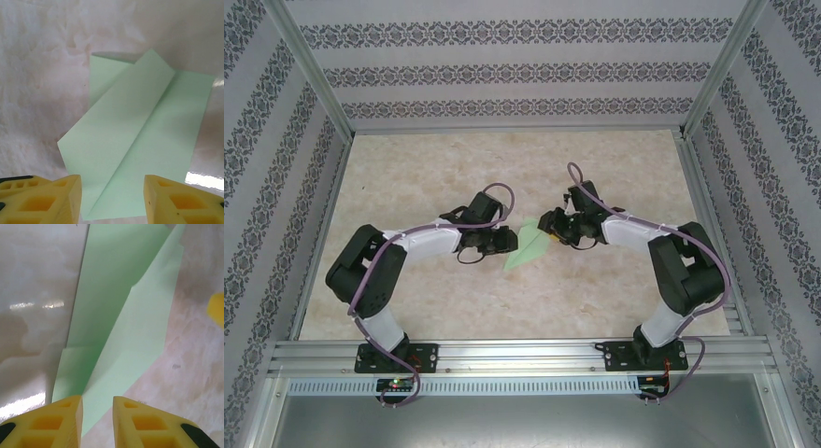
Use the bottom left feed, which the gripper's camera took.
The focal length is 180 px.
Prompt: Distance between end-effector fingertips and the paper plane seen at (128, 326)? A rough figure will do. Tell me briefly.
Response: Roughly 7 centimetres.

